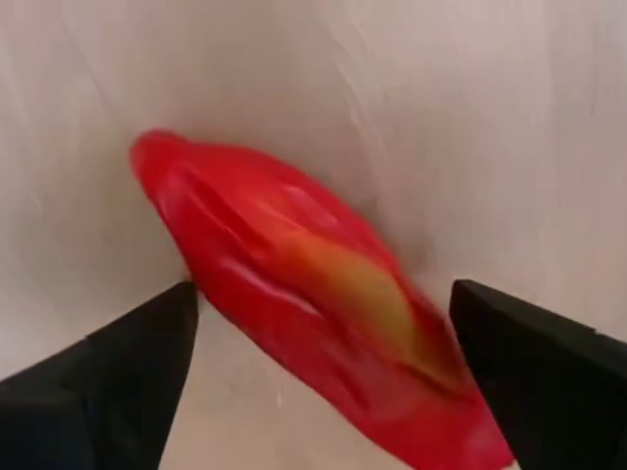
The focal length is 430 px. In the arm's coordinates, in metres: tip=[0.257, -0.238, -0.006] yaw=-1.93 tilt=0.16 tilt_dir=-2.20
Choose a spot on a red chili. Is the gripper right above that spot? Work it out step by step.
Red chili: pixel (307, 294)
Where the gripper would land: (326, 307)
Offset right in the image ≈ -0.007 m
Offset up in the image ≈ 0.011 m
Image right, in the arm's axes = (cos(yaw), sin(yaw)) = (cos(-1.93), sin(-1.93)) = (-0.352, -0.936)
Image up, in the arm's axes = (-sin(yaw), cos(yaw)) = (0.936, -0.352)
Move = offset right × image right + offset up × image up = -0.007 × (-0.352, -0.936) + 0.011 × (0.936, -0.352) = (0.013, 0.003) m
New position = tip + move = (0.257, -0.238) + (0.013, 0.003) = (0.270, -0.235) m
Distance to move = √(0.013² + 0.003²) = 0.013 m
Lined up (within 0.02 m)? 0.013 < 0.02, so yes
